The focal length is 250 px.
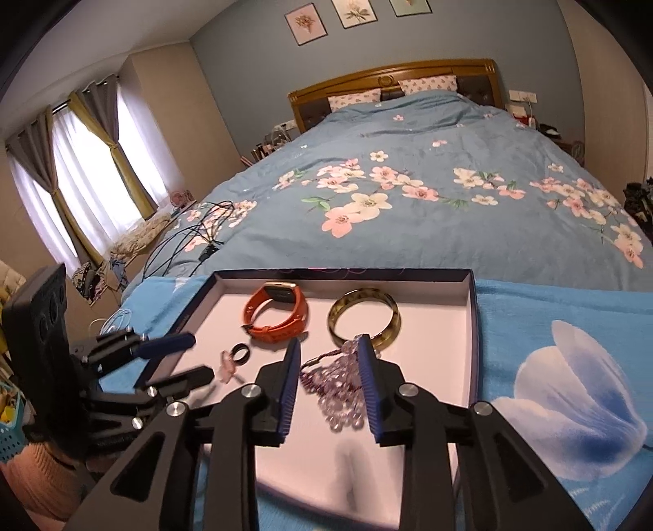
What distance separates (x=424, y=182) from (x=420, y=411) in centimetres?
61.9

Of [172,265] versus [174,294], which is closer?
[174,294]

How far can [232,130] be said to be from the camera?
2346mm

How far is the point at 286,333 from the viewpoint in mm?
221

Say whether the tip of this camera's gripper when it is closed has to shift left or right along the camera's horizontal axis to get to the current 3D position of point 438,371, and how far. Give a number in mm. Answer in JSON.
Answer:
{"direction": "right", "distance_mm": 78}

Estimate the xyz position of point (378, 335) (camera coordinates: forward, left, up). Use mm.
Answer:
(186, -39, -40)

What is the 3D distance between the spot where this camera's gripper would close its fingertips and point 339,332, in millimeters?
85

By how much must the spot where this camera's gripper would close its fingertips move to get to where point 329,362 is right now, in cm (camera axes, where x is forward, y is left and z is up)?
(6.6, 0.0, -2.7)

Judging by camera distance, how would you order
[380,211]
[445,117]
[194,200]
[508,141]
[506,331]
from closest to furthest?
1. [506,331]
2. [380,211]
3. [508,141]
4. [445,117]
5. [194,200]

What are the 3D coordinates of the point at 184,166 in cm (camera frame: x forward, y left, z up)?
(199.6, 142.5, 115.3)

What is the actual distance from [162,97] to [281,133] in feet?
4.46

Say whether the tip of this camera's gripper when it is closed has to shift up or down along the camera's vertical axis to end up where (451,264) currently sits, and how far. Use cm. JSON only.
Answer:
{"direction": "up", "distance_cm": 6.3}

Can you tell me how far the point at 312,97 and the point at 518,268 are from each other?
221.2 cm

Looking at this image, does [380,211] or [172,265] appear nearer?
[380,211]

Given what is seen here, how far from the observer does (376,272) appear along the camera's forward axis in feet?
0.71

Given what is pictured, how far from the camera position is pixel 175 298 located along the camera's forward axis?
0.35m

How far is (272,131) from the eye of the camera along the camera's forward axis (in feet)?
7.21

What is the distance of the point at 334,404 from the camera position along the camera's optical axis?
16.6 cm

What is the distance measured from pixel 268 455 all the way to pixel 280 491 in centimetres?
3.1

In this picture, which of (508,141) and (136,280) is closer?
(508,141)

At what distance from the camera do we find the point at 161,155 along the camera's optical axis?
73.46 inches

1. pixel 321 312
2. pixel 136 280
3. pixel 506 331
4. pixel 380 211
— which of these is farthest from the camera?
pixel 136 280

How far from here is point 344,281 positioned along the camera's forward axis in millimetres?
233

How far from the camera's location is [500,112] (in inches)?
39.82

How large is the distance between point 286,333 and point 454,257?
0.27 m

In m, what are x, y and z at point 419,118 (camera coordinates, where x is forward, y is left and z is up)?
(1.167, -0.538, 0.966)

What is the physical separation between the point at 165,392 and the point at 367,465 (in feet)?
0.47
